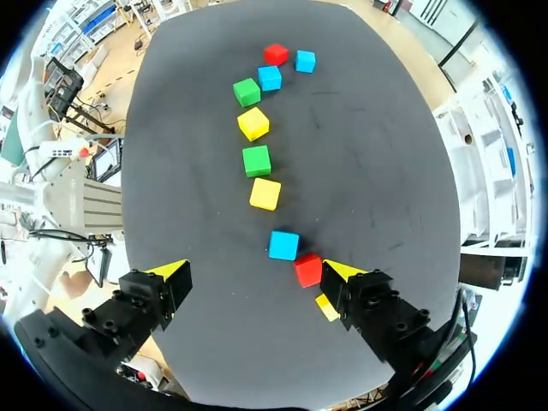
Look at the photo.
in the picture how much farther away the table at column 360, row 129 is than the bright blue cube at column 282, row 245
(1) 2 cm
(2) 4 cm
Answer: 2
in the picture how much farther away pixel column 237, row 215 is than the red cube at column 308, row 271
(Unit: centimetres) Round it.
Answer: 4 cm
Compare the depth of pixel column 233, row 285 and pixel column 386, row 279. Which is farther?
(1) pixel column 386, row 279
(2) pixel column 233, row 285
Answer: 2
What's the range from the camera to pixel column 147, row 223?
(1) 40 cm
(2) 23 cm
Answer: 2
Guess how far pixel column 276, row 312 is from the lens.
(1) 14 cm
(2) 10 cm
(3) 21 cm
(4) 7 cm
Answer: 3
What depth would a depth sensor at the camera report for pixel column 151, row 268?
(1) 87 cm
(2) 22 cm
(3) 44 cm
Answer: 2
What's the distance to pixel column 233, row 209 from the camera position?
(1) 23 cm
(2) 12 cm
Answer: 1
